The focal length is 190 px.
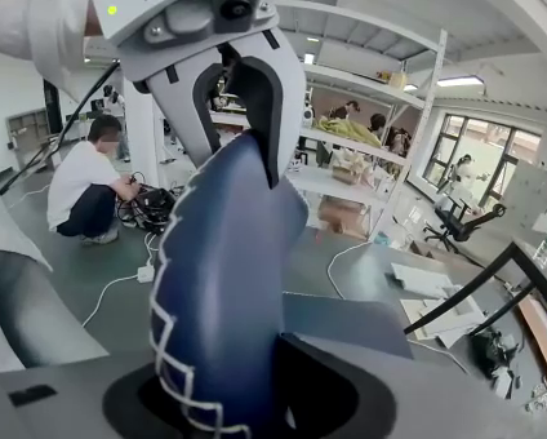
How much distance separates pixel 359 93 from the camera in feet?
5.232

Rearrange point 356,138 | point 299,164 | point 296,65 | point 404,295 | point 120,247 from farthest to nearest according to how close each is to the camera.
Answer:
1. point 299,164
2. point 356,138
3. point 404,295
4. point 120,247
5. point 296,65

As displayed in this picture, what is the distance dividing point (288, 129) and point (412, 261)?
192.2cm

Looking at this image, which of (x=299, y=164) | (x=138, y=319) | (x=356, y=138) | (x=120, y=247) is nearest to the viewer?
(x=138, y=319)

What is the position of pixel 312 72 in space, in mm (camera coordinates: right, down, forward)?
(285, -991, 1170)

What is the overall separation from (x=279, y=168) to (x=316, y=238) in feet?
4.839

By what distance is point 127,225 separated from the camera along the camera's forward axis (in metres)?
1.203

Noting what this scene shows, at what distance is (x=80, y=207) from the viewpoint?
785mm

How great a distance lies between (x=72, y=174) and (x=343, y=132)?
1.868 metres

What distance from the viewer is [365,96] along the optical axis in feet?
5.257

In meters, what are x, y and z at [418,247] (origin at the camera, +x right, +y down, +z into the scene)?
(1.889, 0.322, 2.245)

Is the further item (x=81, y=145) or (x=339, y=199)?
(x=339, y=199)

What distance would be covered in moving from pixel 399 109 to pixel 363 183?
747 mm

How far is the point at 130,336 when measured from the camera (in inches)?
24.63

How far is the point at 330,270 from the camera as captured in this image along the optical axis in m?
1.276

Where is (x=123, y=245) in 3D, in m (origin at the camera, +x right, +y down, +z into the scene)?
(-0.977, 0.159, 1.040)

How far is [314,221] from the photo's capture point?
73.95 inches

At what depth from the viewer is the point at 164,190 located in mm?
1429

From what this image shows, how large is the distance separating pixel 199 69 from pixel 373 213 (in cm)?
191.4

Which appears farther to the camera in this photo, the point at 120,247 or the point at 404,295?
the point at 404,295

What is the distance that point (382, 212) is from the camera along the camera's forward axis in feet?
5.029

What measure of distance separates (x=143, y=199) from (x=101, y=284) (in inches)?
30.10
